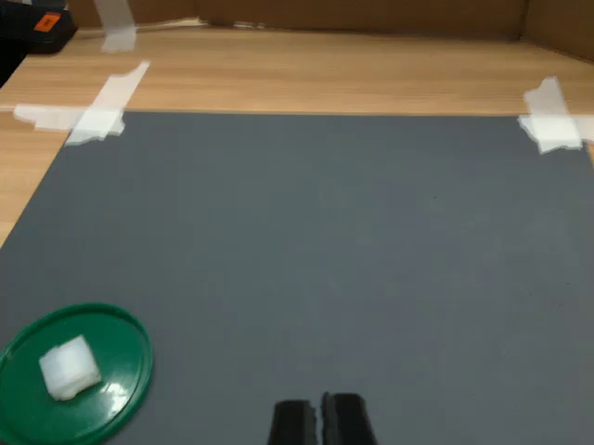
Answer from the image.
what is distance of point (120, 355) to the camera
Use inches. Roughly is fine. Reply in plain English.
12 inches.

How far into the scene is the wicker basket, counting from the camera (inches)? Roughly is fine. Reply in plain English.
This photo doesn't show any wicker basket.

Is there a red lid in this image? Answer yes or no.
No.

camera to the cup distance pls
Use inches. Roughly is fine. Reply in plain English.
I'd need a view that shows the cup, and this one doesn't.

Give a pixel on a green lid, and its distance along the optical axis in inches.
(116, 390), 12 inches

